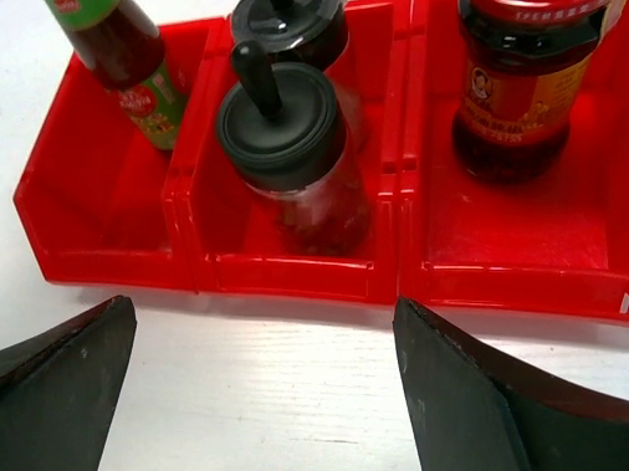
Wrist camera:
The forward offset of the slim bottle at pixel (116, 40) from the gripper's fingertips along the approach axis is 19.9 cm.
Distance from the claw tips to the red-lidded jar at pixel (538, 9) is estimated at 15.7 cm.
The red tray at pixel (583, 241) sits 21.5 cm from the gripper's fingertips.
